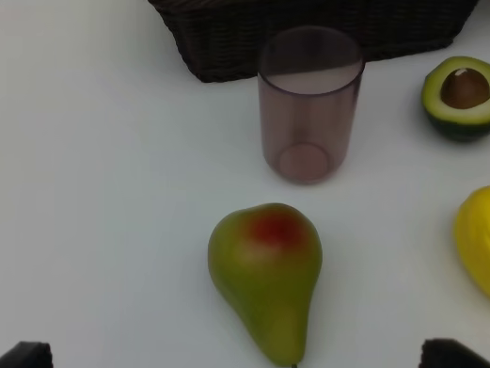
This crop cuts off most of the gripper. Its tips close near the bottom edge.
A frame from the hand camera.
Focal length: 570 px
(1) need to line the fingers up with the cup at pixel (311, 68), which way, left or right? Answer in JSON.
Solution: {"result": "right"}
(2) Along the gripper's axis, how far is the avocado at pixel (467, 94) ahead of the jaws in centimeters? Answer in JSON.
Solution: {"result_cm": 31.6}
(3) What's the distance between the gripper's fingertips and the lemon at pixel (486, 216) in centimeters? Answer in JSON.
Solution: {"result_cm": 27.9}
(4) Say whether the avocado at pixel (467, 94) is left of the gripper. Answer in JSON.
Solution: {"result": false}
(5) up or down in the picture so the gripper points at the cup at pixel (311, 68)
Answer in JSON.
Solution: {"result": "up"}
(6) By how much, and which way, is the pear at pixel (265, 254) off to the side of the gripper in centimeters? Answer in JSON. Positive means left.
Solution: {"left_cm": -2.4}
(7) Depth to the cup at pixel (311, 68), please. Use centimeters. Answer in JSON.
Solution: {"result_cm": 39.2}
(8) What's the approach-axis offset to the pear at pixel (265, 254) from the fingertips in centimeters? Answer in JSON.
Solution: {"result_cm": 19.8}
